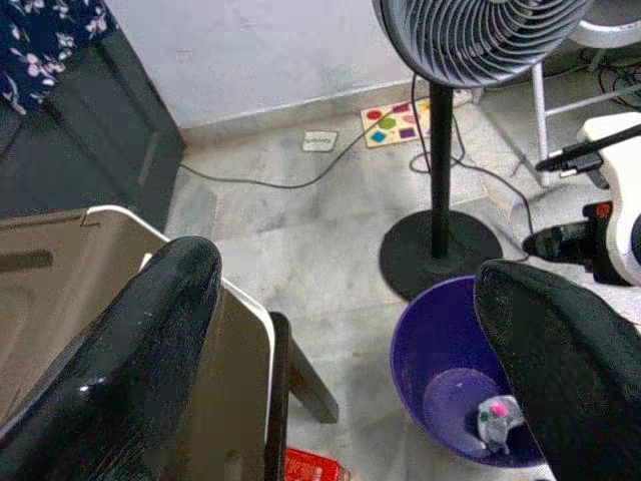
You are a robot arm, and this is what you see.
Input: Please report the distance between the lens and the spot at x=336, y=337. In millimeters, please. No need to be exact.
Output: 923
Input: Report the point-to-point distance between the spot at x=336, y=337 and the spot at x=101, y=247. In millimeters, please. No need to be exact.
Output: 722
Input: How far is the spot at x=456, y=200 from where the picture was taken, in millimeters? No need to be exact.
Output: 1072
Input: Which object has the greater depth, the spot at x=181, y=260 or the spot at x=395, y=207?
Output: spot at x=395, y=207
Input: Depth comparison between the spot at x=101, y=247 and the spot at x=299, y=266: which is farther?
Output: spot at x=299, y=266
